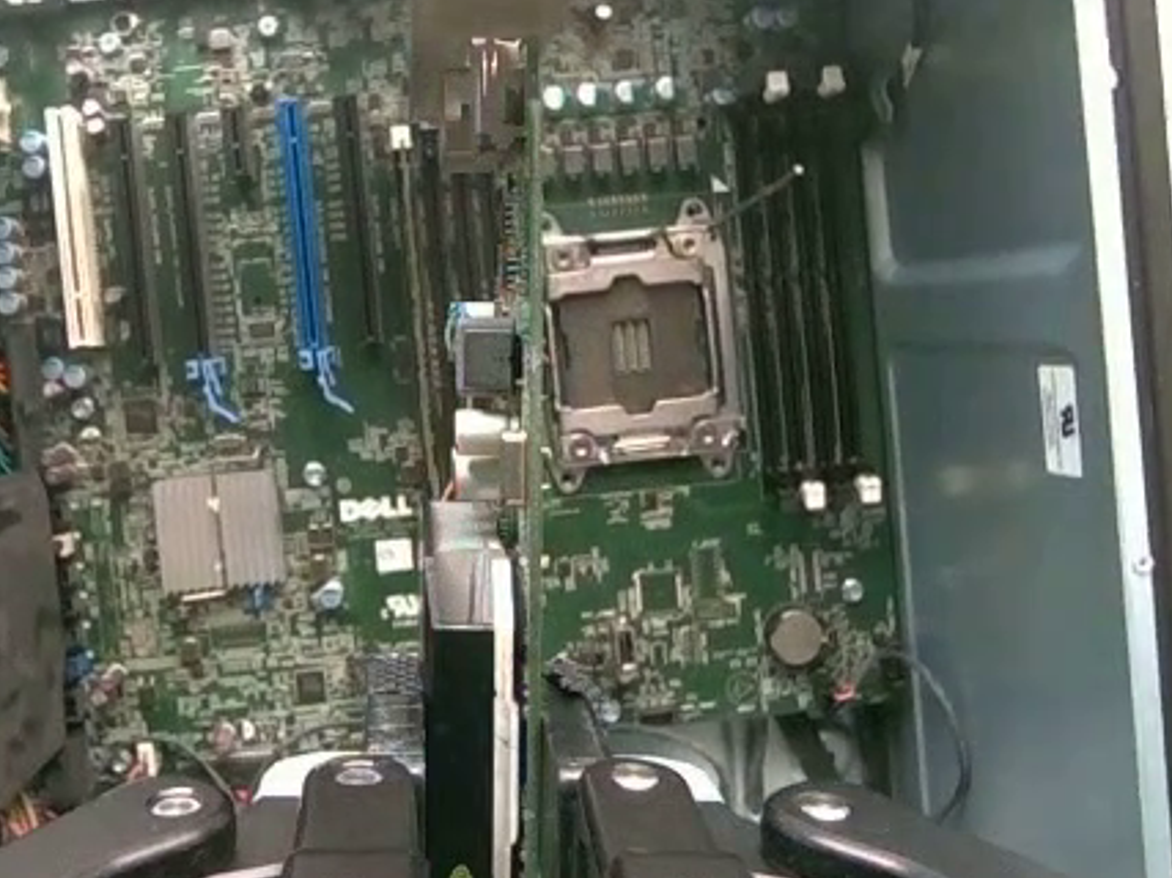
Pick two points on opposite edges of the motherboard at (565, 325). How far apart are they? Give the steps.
Actual size: about 30.4 cm
Edges: (45, 400), (866, 282)
Size in pixels = sqrt((866 - 45)^2 + (400 - 282)^2) = 829 px
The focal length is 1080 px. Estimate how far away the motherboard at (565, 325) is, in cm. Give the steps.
Depth = focal length * actual size / size in pixels = 1080 * 30.4 / 829 = 39.6 cm
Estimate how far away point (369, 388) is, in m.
0.398
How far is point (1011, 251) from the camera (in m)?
0.309
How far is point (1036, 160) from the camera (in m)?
0.291
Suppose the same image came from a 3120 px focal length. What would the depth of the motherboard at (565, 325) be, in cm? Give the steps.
Depth = focal length * actual size / size in pixels = 3120 * 30.4 / 829 = 114.4 cm
